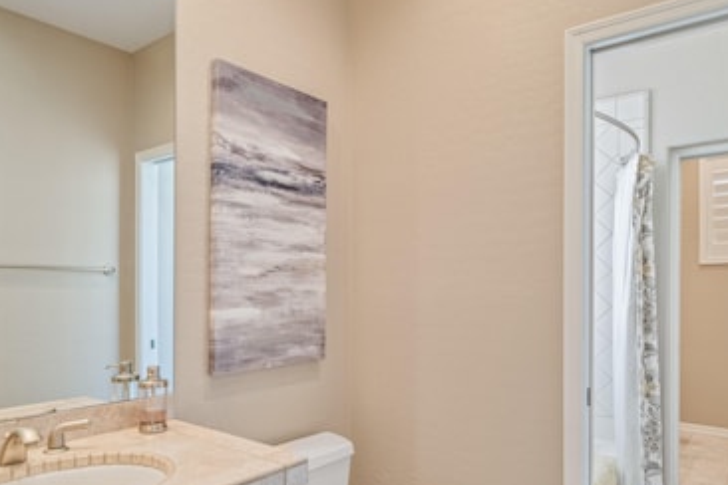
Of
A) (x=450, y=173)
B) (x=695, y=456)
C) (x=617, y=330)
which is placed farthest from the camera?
(x=695, y=456)

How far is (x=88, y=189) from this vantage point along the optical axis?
1536 mm

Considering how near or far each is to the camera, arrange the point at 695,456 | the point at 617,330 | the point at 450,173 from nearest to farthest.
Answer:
the point at 450,173
the point at 617,330
the point at 695,456

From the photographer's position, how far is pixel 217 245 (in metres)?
1.73

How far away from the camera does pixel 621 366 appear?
8.66ft

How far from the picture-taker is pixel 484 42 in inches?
75.0

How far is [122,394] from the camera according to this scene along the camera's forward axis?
1.55 metres

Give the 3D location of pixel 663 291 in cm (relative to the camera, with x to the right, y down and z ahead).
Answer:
(169, 28, 299)

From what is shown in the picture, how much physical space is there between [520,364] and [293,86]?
1.29m

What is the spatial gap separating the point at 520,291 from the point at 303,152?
0.93 m

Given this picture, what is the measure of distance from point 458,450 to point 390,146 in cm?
117

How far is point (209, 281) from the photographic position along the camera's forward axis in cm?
172

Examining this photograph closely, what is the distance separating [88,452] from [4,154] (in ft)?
2.53

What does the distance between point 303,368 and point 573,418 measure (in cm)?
97

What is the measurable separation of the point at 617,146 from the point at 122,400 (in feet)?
9.12

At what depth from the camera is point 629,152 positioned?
302 cm

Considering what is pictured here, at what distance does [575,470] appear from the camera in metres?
1.61

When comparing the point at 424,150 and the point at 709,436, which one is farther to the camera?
the point at 709,436

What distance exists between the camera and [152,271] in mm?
1617

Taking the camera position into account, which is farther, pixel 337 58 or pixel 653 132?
pixel 653 132

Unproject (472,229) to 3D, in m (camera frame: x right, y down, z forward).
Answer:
(0.38, -0.04, 1.89)

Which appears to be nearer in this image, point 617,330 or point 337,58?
point 337,58

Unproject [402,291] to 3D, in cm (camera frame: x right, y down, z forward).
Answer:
(15, 19, 207)
